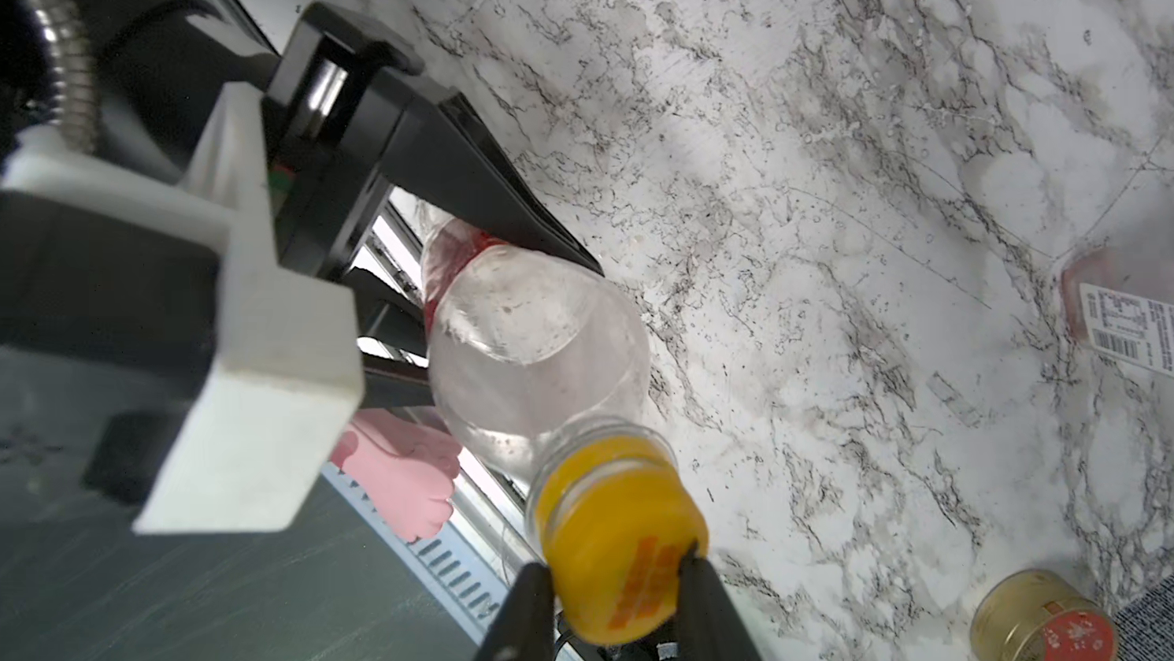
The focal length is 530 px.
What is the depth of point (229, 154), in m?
0.102
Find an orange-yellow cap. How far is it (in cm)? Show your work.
Pixel: (620, 524)
Edges: (551, 570), (692, 500)
Size in pixels = sqrt((692 - 551)^2 + (570 - 500)^2) = 157 px
True size: about 2.6 cm
Depth = focal length * true size / size in pixels = 530 * 2.6 / 157 = 8.8 cm
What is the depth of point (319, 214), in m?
0.130
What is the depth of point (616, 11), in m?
0.292
